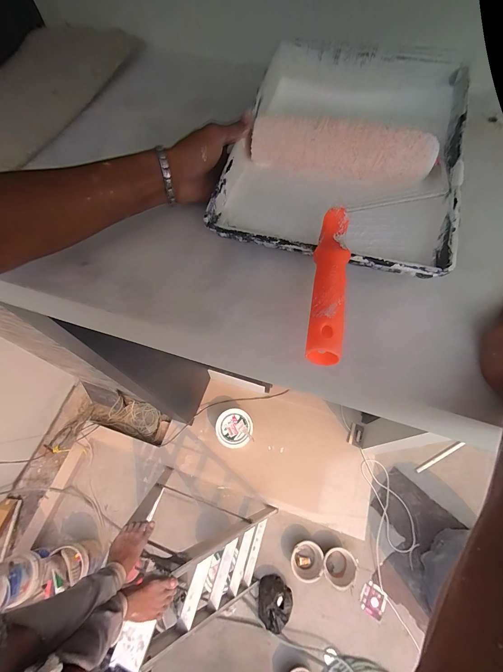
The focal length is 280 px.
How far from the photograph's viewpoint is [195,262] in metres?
0.353

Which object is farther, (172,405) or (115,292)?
(172,405)

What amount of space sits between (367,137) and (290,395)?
8.029ft

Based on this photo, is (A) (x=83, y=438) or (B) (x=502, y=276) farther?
(A) (x=83, y=438)

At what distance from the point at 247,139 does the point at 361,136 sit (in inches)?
5.93

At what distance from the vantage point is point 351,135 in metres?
0.362

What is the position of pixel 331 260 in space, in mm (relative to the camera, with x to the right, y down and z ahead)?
(76, -72, 266)

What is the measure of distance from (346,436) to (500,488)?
8.470 feet

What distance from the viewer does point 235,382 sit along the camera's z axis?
267.1 cm

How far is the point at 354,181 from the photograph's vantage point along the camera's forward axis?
37.9cm

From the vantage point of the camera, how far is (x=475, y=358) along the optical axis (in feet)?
0.942

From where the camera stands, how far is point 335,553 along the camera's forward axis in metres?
2.101

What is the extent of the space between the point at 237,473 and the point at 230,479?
0.246 feet

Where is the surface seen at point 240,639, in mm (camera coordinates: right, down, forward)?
(-74, 2034, 1868)

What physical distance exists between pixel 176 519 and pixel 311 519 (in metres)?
1.115

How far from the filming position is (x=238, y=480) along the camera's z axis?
2407 millimetres

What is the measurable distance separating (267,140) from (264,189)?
64 millimetres

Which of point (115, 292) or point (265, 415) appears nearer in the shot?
point (115, 292)

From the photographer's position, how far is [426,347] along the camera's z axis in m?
0.300

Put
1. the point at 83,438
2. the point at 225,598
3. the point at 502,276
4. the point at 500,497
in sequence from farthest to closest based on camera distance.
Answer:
the point at 83,438 → the point at 225,598 → the point at 502,276 → the point at 500,497

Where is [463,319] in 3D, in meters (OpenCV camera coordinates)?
(0.235, -0.018, 0.309)

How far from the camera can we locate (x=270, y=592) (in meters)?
1.985

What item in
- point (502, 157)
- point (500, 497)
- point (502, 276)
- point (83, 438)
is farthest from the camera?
point (83, 438)
